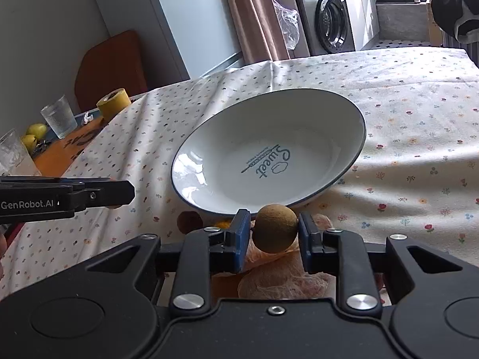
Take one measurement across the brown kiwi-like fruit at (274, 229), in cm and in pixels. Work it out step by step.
Real size ≈ 2.4 cm
Opposite edges: (269, 253), (281, 205)
Size in pixels = √((281 - 269)² + (253 - 205)²) = 49 px
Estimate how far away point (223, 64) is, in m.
1.26
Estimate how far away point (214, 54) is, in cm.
120.8
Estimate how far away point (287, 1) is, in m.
1.54
